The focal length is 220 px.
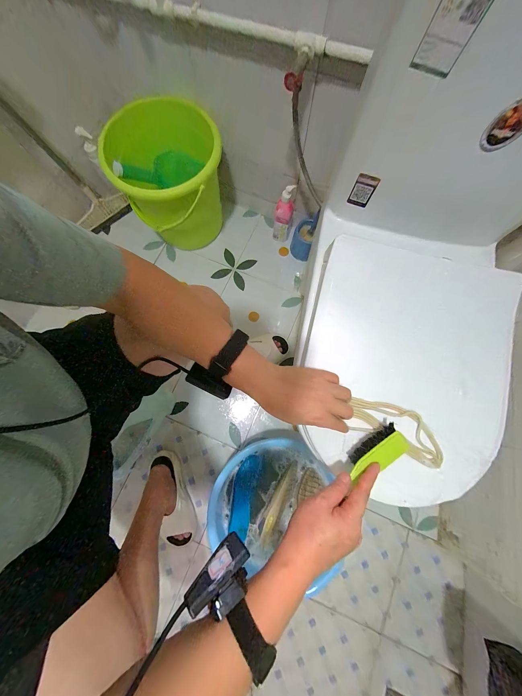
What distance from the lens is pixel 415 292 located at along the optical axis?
1.382 ft

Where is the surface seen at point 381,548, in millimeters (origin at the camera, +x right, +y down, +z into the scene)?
(371, 616, 692)

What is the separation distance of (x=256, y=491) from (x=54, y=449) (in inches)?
21.34

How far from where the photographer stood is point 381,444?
32.4cm

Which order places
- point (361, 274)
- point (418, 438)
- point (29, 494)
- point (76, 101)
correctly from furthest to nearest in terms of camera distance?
1. point (76, 101)
2. point (361, 274)
3. point (418, 438)
4. point (29, 494)

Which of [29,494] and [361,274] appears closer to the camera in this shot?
[29,494]

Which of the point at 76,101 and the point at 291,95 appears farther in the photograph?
the point at 76,101

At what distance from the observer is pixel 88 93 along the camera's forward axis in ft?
2.039

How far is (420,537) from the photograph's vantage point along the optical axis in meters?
0.693

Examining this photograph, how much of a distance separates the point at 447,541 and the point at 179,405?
888 mm

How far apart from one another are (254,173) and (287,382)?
792mm

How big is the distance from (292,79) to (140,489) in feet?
3.454

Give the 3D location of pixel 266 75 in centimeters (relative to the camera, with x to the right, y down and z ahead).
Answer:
(1.2, -56.9, 47.0)

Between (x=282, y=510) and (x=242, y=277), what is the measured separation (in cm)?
78.1

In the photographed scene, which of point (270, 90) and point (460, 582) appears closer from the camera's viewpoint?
point (270, 90)

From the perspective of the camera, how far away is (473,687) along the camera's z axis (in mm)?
591

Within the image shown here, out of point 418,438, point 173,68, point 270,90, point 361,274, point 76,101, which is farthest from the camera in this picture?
point 76,101

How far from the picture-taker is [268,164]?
0.726 meters

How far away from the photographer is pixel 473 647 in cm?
61.2

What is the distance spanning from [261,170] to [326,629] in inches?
55.87

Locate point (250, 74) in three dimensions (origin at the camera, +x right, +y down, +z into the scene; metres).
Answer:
(-0.023, -0.600, 0.493)

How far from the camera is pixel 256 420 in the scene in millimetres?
761

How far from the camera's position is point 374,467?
31.2 cm
